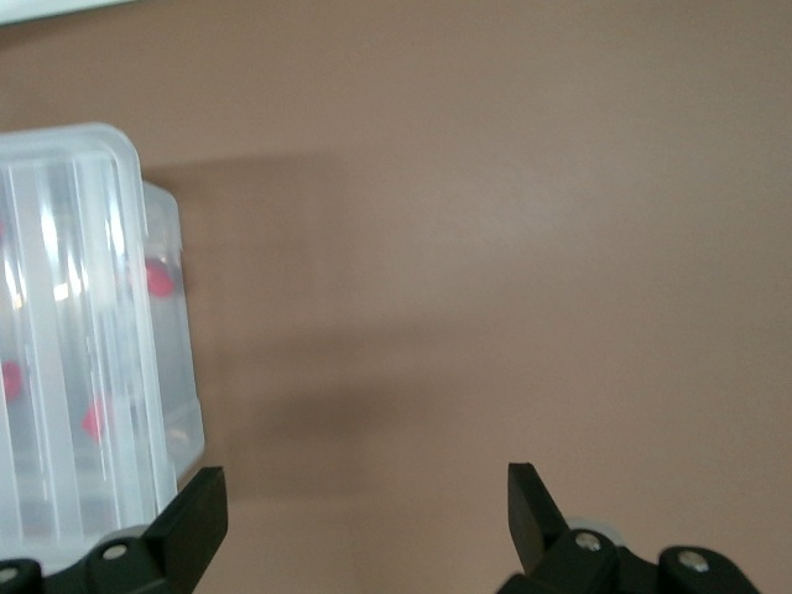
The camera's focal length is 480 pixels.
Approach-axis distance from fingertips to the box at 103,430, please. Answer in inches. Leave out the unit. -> 10.4
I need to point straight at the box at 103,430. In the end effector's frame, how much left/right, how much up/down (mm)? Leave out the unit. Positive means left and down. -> [258, 92]
